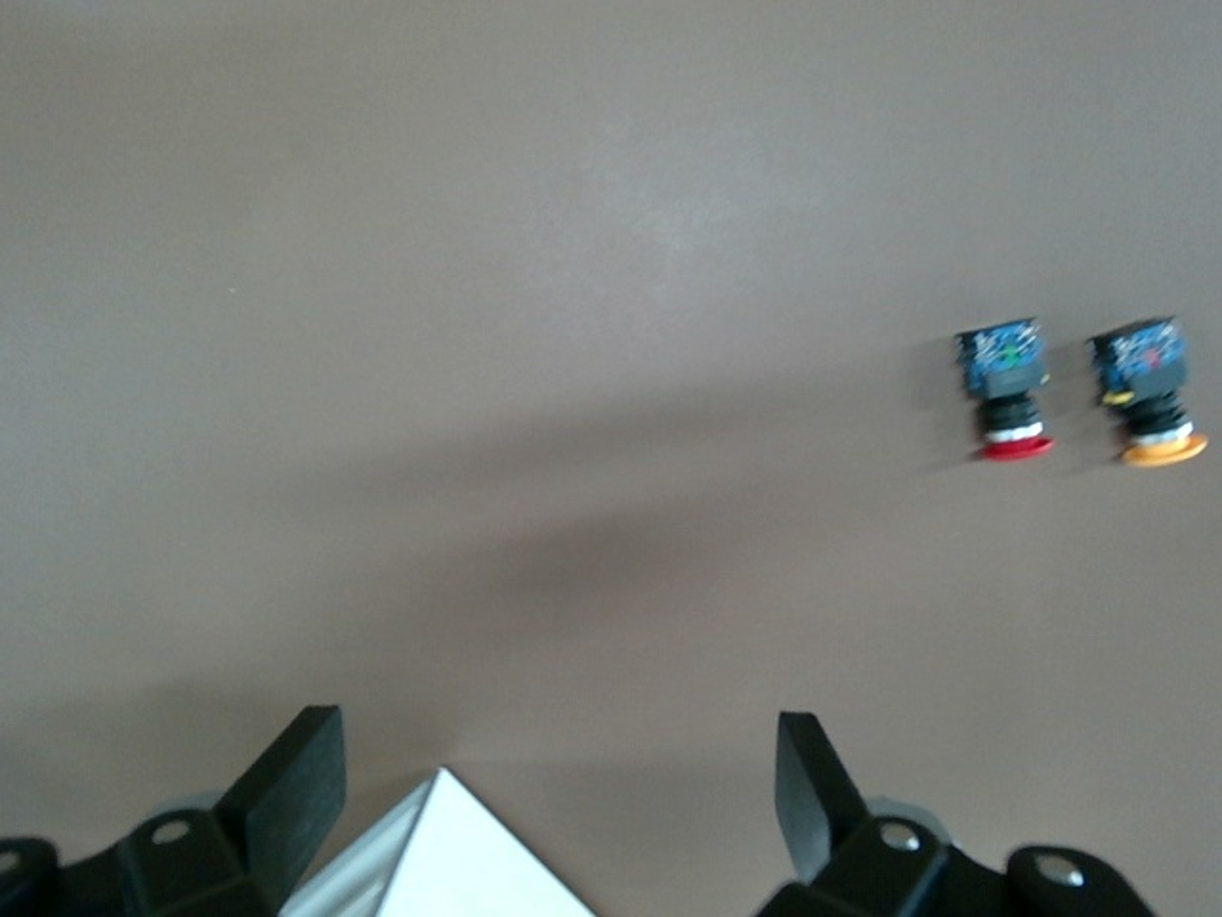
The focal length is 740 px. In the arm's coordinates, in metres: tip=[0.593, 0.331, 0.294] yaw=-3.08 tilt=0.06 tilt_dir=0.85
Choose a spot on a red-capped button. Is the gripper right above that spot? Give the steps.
Red-capped button: at (1005, 394)
Spot straight below the gripper: (613, 482)
Gap right in the image ≈ 0.224 m
Gap up in the image ≈ 0.054 m
Image right, in the arm's axes = (cos(yaw), sin(yaw)) = (cos(-3.08), sin(-3.08)) = (-0.998, -0.062)
Image up, in the arm's axes = (-sin(yaw), cos(yaw)) = (0.062, -0.998)
Move = gap right · image right + gap up · image up = 0.224 · (-0.998, -0.062) + 0.054 · (0.062, -0.998) = (-0.220, -0.068) m
Goal = tip + move = (0.593, 0.331) + (-0.220, -0.068) = (0.373, 0.263) m
Distance to move = √((-0.220)² + (-0.068)²) = 0.230 m
Lined up (within 0.02 m)? 0.230 ≥ 0.02, so no
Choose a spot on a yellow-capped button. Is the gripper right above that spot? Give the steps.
Yellow-capped button: at (1150, 402)
Spot straight below the gripper: (613, 482)
Gap right in the image ≈ 0.310 m
Gap up in the image ≈ 0.048 m
Image right, in the arm's axes = (cos(yaw), sin(yaw)) = (cos(-3.08), sin(-3.08)) = (-0.998, -0.062)
Image up, in the arm's axes = (-sin(yaw), cos(yaw)) = (0.062, -0.998)
Move = gap right · image right + gap up · image up = 0.310 · (-0.998, -0.062) + 0.048 · (0.062, -0.998) = (-0.306, -0.067) m
Goal = tip + move = (0.593, 0.331) + (-0.306, -0.067) = (0.287, 0.264) m
Distance to move = √((-0.306)² + (-0.067)²) = 0.313 m
Lined up (within 0.02 m)? 0.313 ≥ 0.02, so no
